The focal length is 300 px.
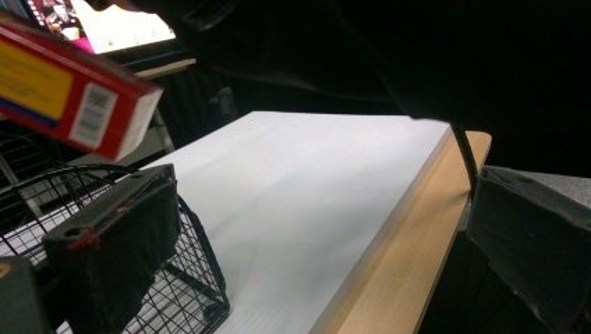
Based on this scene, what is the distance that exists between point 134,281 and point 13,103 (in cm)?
20.6

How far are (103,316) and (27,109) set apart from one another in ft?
0.681

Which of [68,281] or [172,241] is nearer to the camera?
[68,281]

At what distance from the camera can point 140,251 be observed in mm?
71

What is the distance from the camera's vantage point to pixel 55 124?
20.4 cm

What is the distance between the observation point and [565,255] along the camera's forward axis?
2.50 inches

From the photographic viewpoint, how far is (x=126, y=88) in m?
0.169

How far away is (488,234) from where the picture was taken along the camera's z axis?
0.081 m

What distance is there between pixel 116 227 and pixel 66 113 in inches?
7.21

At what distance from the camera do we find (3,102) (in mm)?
196

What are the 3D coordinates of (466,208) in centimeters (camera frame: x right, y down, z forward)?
(20.2, 4.8, 35.6)

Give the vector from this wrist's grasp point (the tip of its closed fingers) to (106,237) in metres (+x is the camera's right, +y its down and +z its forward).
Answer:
(-0.048, 0.007, -0.053)

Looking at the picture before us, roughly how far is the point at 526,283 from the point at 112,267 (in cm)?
9.4

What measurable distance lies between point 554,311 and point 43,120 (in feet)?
0.894

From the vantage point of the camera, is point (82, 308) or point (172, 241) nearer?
point (82, 308)

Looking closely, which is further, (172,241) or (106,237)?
(172,241)

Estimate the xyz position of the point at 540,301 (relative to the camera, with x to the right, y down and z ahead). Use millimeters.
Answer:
(57, 31, 70)

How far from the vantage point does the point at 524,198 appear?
0.071 m

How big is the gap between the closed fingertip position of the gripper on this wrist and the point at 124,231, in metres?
0.067

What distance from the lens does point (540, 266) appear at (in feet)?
0.226

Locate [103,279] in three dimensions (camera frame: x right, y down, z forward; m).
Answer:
(-0.038, 0.022, 0.060)

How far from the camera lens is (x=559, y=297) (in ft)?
0.215
